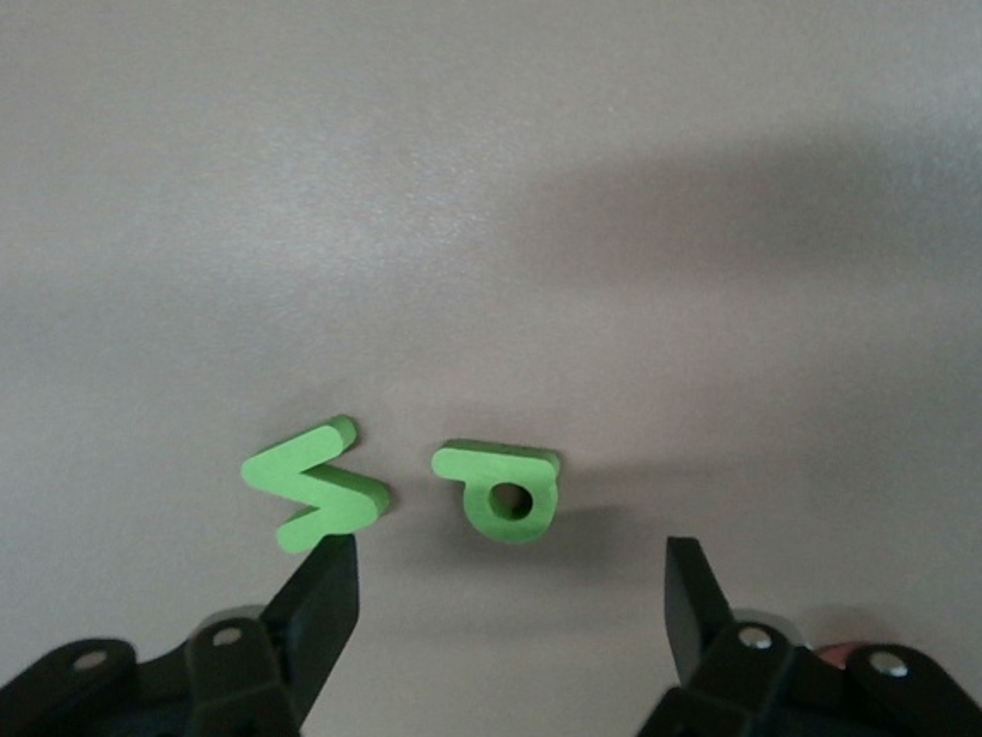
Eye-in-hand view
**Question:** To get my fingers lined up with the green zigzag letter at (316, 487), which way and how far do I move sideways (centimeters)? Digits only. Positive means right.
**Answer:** -5.3

